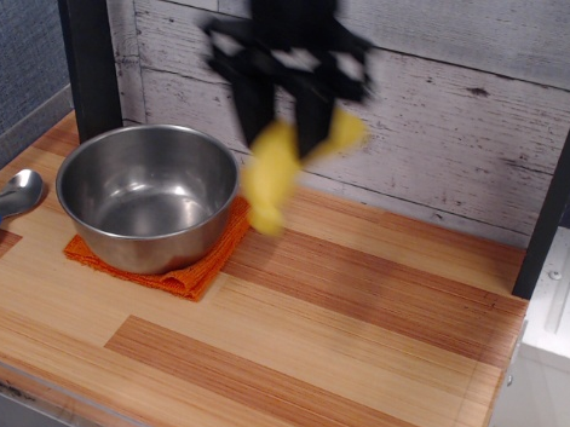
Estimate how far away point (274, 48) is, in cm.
36.0
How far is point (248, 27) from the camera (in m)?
0.365
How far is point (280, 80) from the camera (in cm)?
38.1
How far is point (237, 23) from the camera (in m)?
0.387
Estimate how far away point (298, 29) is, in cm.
35.4
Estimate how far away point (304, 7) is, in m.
0.352
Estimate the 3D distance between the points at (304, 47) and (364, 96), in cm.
3.7
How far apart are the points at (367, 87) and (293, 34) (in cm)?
4.4
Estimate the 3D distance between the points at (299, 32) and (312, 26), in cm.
1.2
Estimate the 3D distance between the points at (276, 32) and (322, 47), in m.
0.024
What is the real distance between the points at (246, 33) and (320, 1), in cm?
4.1
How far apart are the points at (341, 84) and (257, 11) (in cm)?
5.4
